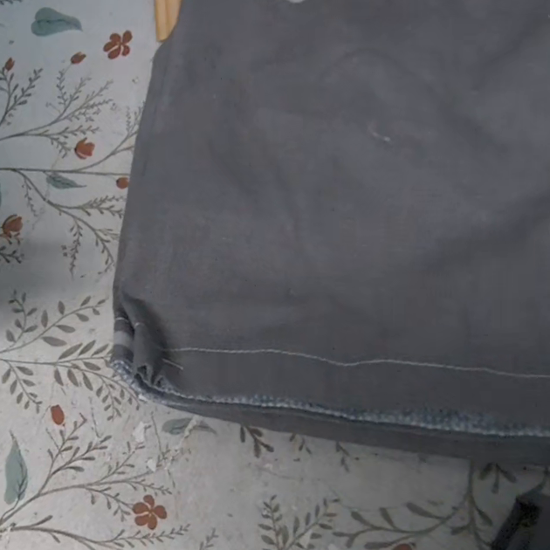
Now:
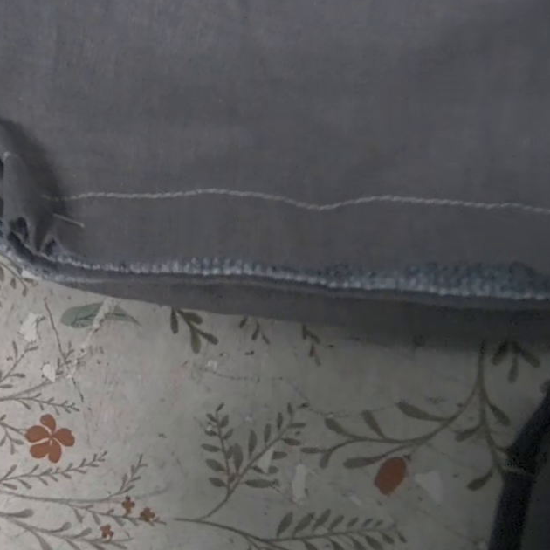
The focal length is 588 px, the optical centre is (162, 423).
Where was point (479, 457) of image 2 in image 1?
[468, 548]
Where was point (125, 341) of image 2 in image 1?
[206, 446]
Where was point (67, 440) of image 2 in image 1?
[161, 514]
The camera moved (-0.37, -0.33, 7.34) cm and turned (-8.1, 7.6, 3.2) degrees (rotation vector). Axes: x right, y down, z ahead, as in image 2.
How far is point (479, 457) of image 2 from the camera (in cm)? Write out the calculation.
Match in image 1: (468, 548)
Lens distortion: small, but non-square pixels can throw off triangulation
Estimated depth ≈ 16.9 cm
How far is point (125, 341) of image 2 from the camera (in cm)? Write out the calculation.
Match in image 1: (206, 446)
Lens distortion: small, but non-square pixels can throw off triangulation
Estimated depth ≈ 18.4 cm
